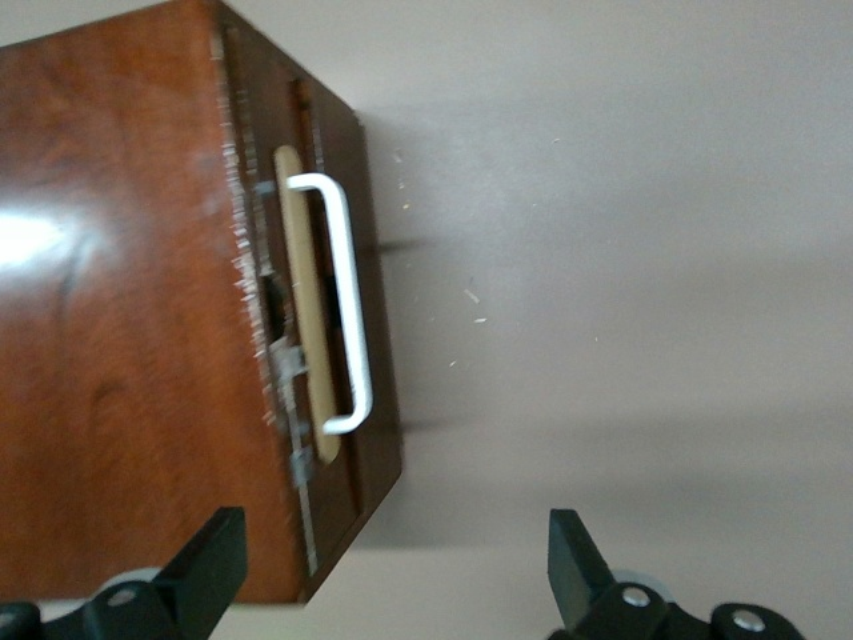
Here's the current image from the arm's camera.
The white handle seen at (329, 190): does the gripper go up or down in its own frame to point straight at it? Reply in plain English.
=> In the gripper's frame, the vertical direction toward the white handle seen at (329, 190) is up.
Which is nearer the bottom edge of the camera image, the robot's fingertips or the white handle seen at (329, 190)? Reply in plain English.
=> The robot's fingertips are closer to the bottom edge than the white handle seen at (329, 190).
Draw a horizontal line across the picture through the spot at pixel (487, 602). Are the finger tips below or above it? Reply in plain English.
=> In the picture, the finger tips are above the spot at pixel (487, 602).
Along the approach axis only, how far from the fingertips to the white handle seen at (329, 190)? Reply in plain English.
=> In the gripper's forward direction, the gap from the tips to the white handle seen at (329, 190) measures 0.165 metres.
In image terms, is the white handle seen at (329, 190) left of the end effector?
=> yes
